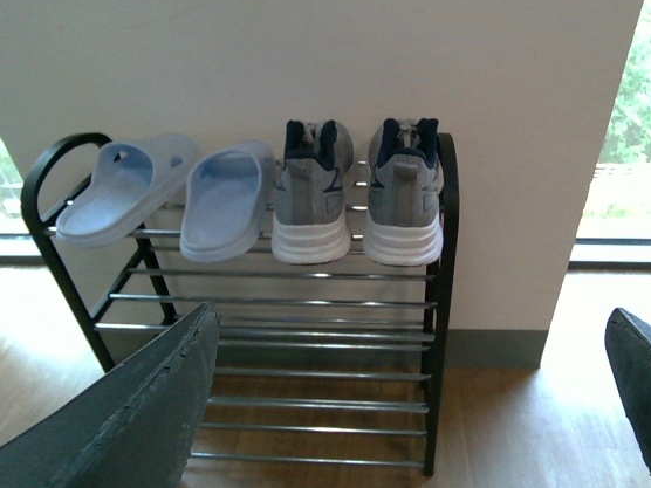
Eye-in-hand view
- What is the Euclidean distance from the gripper fingertips to the shoe rack at 444,221?
(A) 0.09 m
(B) 0.18 m
(C) 0.36 m
(D) 0.73 m
- (C) 0.36 m
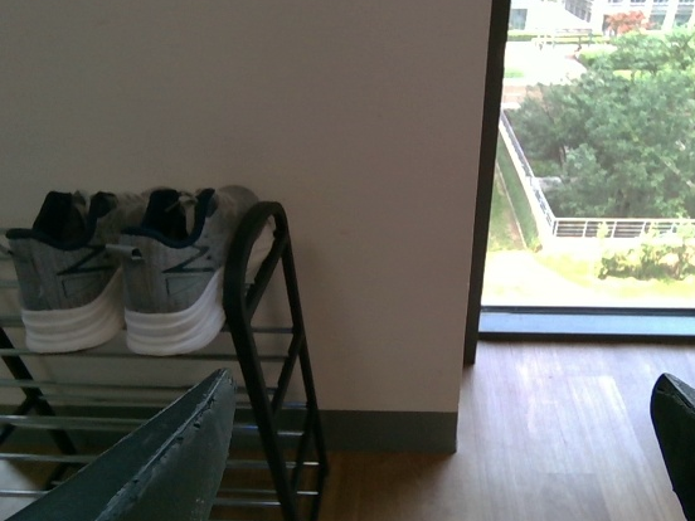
- What is the Euclidean distance from the gripper fingertips to the shoes at 165,274?
(A) 0.38 m
(B) 0.18 m
(C) 0.04 m
(D) 0.08 m
- (A) 0.38 m
